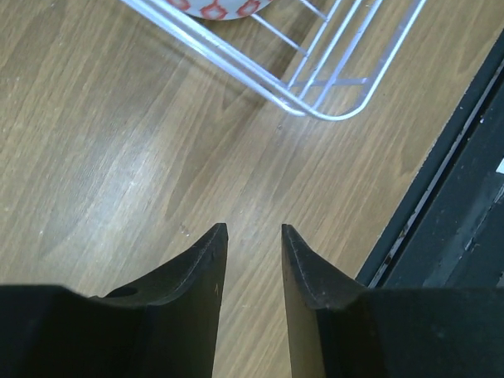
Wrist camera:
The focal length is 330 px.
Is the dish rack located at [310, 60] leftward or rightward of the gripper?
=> right
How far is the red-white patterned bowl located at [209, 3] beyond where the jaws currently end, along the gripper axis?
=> approximately 13.4 centimetres
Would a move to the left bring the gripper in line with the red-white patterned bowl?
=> yes
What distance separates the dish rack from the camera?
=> approximately 26.5 centimetres
